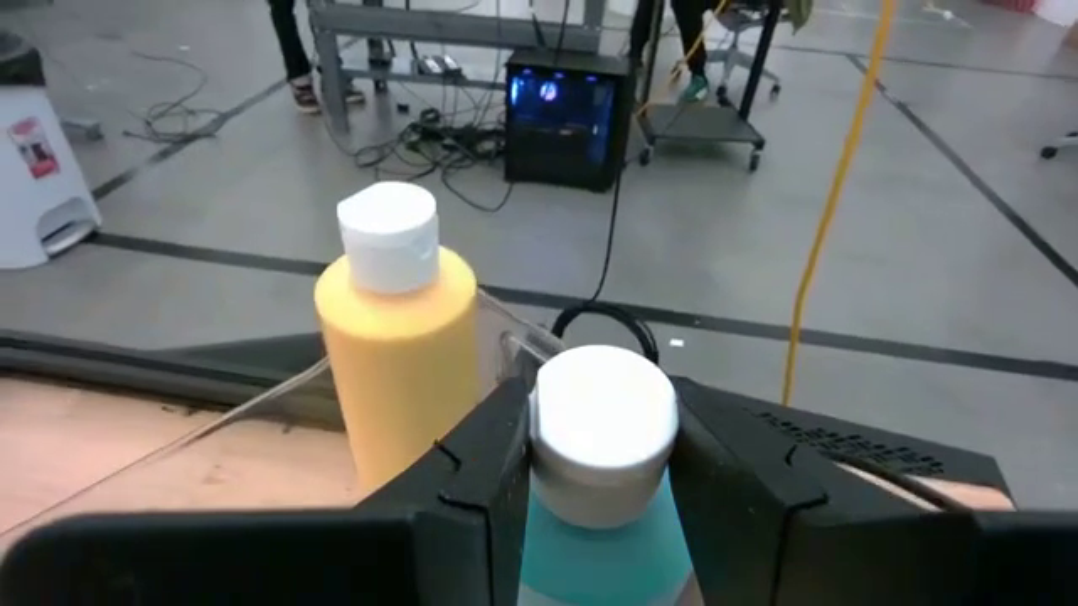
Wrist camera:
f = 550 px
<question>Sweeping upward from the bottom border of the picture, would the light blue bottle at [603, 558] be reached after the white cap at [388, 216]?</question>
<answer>No</answer>
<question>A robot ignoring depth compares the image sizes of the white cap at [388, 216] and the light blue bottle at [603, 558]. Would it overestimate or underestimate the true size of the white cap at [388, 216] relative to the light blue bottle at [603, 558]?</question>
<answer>Underestimate</answer>
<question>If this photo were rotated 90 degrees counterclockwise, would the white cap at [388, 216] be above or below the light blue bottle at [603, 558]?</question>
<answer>Below</answer>
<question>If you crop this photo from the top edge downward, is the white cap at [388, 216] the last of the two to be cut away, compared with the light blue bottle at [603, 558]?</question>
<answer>No</answer>
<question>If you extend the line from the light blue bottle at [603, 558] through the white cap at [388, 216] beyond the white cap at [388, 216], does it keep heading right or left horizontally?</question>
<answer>Left</answer>
